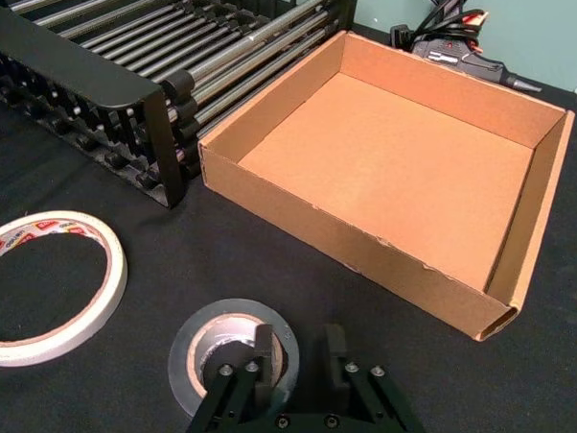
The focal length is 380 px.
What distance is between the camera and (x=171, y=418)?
0.174 meters

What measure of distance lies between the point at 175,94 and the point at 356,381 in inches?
6.84

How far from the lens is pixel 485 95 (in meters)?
0.313

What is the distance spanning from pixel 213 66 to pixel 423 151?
0.583ft

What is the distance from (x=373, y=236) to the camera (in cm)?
20.4

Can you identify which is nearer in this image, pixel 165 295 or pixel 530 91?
pixel 165 295

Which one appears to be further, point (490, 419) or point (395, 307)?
point (395, 307)

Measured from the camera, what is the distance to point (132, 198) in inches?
10.16

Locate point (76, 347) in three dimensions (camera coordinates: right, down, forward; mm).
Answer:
(-110, 67, 192)

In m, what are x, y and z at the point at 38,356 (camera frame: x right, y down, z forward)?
(-0.122, 0.069, 0.181)

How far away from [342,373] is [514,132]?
27.0 centimetres

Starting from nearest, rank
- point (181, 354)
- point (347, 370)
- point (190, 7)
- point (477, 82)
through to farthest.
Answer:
1. point (347, 370)
2. point (181, 354)
3. point (477, 82)
4. point (190, 7)

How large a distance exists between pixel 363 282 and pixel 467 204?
0.107m

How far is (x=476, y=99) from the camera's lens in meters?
0.318

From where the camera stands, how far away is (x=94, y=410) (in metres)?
0.174

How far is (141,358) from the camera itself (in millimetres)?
190

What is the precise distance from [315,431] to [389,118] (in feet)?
0.910

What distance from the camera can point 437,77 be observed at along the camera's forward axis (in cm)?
32.6

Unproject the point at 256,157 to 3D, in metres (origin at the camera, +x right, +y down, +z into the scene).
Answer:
(-0.025, -0.045, 0.289)

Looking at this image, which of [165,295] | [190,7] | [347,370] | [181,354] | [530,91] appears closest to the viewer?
[347,370]

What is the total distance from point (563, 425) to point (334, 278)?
5.22 inches

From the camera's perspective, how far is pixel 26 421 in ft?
0.553

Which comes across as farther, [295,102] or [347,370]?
[295,102]
